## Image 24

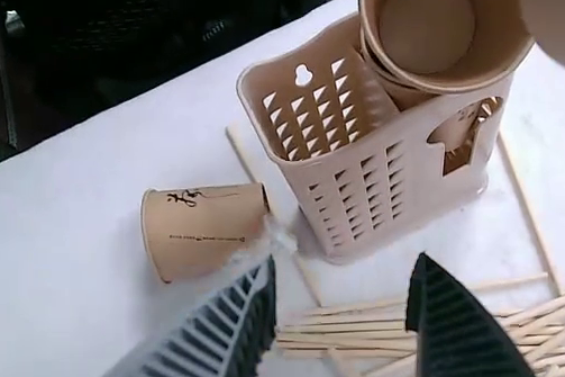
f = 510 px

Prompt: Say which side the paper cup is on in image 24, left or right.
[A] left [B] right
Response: [A]

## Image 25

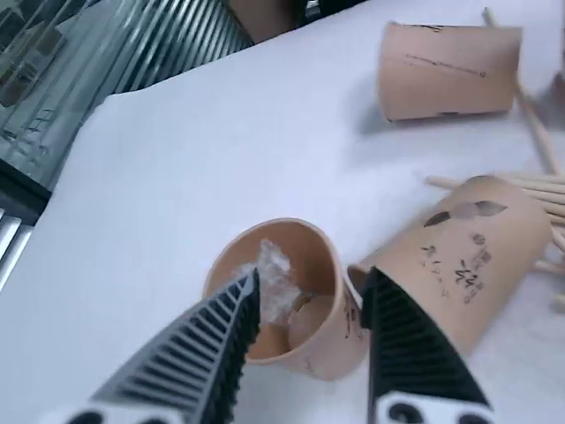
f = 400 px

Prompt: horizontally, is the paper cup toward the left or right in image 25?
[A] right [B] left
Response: [A]

